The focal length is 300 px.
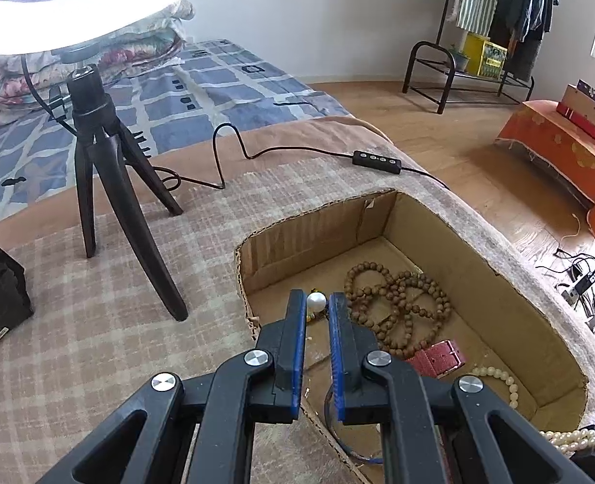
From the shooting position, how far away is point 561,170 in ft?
3.288

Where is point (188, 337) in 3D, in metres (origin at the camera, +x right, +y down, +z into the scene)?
(-0.088, 0.078, 0.222)

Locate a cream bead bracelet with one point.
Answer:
[503, 381]

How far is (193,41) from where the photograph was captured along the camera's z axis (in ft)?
3.723

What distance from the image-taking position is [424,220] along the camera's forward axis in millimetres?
251

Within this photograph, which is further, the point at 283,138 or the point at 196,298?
the point at 283,138

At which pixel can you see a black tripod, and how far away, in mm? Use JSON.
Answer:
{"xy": [120, 190], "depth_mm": 181}

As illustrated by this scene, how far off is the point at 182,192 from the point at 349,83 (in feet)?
5.598

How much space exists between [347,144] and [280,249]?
0.899ft

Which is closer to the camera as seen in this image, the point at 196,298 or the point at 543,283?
the point at 196,298

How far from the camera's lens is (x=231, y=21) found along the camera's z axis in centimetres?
114.1

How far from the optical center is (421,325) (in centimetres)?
23.2

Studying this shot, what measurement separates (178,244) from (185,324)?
9.1 cm

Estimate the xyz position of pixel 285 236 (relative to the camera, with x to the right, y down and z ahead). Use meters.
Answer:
(-0.010, -0.004, 0.232)

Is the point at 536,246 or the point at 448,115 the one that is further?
the point at 448,115

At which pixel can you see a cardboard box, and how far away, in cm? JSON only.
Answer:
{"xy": [498, 287], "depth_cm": 20.0}

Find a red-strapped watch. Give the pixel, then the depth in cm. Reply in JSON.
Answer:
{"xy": [443, 357], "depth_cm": 15.8}

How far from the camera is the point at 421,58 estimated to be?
5.198 feet

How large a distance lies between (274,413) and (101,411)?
0.638ft

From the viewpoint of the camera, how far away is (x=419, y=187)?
0.373m

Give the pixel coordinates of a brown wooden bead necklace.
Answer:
[399, 306]

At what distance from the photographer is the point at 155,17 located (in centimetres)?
62.5

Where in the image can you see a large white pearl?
(317, 302)
